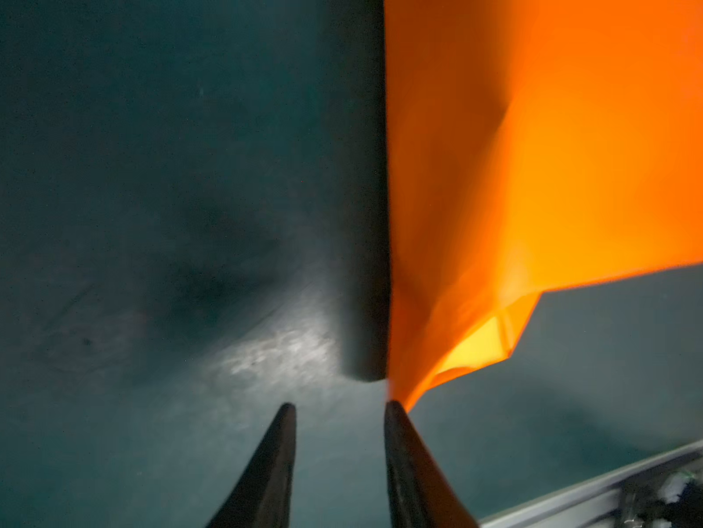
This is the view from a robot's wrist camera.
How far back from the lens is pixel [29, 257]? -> Approximately 9.6 centimetres
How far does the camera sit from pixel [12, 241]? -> Approximately 9.3 centimetres
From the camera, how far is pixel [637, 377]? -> Approximately 30.5 centimetres
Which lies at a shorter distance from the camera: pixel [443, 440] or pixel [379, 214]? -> Pixel [379, 214]
